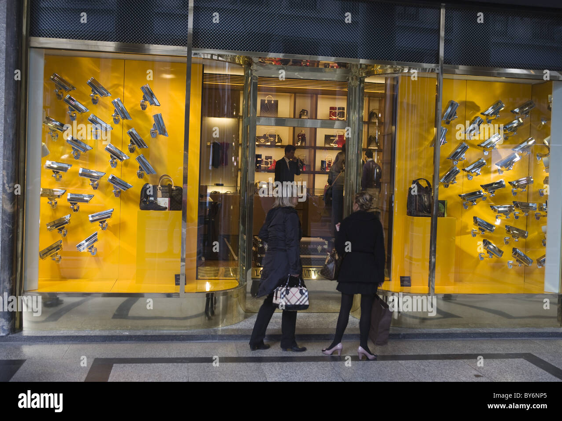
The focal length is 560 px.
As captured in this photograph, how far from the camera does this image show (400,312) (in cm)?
585

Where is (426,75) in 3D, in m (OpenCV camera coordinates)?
(1.54, -1.43, 5.91)

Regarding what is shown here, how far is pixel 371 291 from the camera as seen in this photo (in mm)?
4791

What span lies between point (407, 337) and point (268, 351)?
153 cm

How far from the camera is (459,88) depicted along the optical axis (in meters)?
6.06

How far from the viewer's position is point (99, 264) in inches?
223

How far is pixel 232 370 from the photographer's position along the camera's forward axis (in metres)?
4.46

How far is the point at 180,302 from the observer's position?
547cm

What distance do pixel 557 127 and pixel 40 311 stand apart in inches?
225

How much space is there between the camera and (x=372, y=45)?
5747mm

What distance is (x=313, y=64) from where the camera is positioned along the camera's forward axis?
18.8ft

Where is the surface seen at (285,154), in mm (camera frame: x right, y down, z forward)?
(55, -634, 6340)

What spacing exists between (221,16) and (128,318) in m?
3.07

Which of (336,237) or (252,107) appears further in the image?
(252,107)

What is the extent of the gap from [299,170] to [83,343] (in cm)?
295

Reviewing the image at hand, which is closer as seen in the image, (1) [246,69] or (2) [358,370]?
(2) [358,370]

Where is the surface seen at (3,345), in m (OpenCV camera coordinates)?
(-2.46, 1.20, 4.95)

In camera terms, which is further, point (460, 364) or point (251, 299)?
point (251, 299)

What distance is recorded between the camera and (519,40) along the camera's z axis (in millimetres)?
5981

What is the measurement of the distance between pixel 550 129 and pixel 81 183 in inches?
199

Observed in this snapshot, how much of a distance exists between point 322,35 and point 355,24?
37cm
